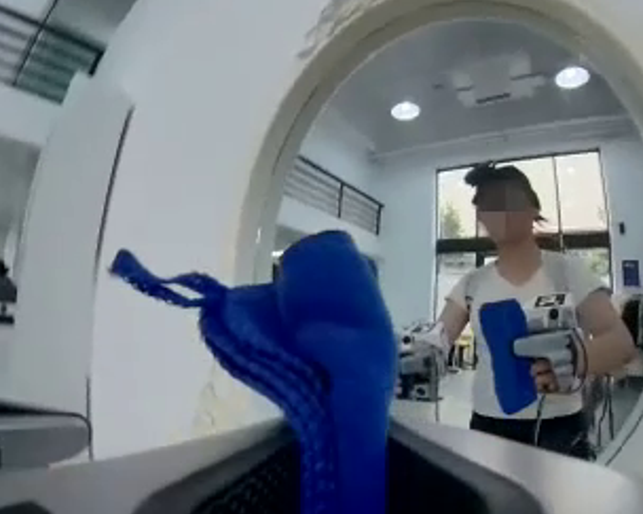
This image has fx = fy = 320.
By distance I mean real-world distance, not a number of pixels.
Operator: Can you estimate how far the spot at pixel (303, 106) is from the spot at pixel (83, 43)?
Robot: 157.1 inches
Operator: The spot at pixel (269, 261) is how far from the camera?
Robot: 17.6 inches
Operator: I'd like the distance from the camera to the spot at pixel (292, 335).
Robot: 3.8 inches
